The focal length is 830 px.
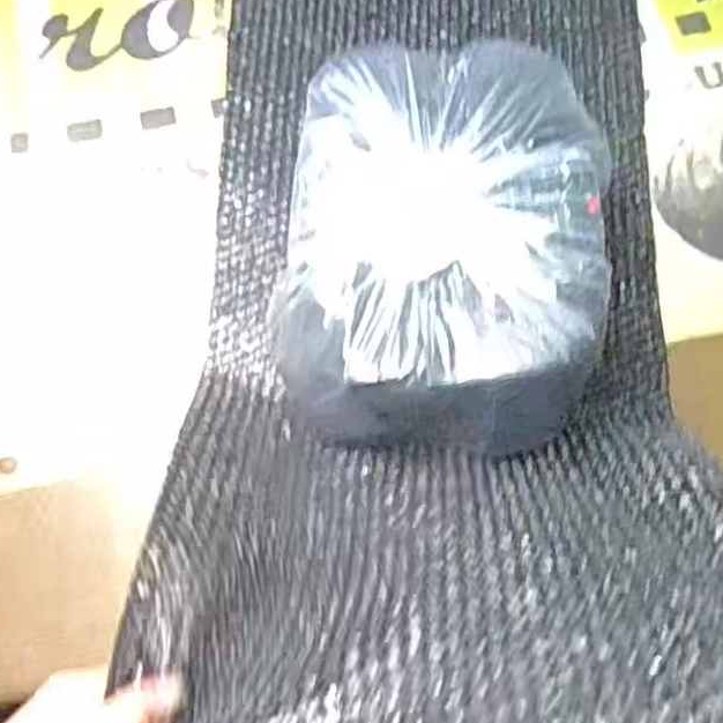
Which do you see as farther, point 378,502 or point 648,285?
point 648,285

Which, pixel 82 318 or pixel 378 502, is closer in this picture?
pixel 378 502

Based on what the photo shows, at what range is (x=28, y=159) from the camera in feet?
2.619

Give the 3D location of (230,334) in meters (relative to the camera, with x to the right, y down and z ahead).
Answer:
(-0.109, -0.022, 0.721)

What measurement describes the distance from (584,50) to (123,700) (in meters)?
0.696

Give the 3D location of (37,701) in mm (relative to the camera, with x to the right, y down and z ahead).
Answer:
(-152, 161, 397)

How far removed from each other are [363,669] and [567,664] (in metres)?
0.099

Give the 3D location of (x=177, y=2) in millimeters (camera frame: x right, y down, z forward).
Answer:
(-175, -345, 849)

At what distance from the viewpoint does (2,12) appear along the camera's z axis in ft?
2.823

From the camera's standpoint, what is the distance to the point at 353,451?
62.2cm

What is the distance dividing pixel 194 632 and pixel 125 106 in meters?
0.548

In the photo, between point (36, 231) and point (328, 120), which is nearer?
point (328, 120)

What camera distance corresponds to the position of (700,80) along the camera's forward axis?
0.792 metres

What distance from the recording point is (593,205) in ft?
1.896

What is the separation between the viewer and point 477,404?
54.5cm

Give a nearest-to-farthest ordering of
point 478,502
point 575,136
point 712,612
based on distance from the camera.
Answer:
point 712,612, point 478,502, point 575,136

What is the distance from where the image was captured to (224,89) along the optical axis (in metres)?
0.813

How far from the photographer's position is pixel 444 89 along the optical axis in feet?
2.023

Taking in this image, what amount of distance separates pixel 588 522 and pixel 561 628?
11.9 centimetres

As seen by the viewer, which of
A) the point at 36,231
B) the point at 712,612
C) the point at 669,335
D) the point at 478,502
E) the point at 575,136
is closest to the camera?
the point at 712,612

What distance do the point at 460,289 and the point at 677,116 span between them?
373mm

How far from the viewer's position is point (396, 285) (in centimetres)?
55.1

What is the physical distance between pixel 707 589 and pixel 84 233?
23.51 inches
